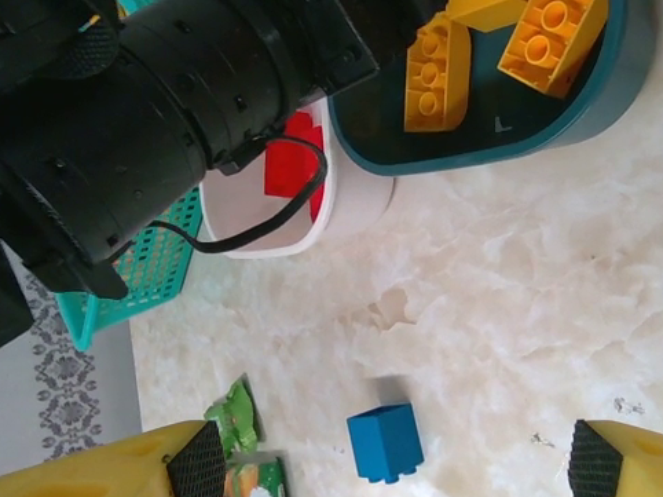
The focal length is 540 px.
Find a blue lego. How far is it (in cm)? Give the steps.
Position in the image: (384, 435)
Opposite edges: (378, 408), (394, 482)
Size in pixels = √((394 − 378)² + (482 − 408)²) = 76 px
Physical size ≈ 4.6 cm
Distance = focal length × physical size / size in pixels = 540 × 4.6 / 76 = 32.7 cm
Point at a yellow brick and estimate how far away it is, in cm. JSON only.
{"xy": [561, 24], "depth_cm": 24.3}
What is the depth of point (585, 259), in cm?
26.8
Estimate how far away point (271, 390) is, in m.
0.480
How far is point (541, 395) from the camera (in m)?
0.288
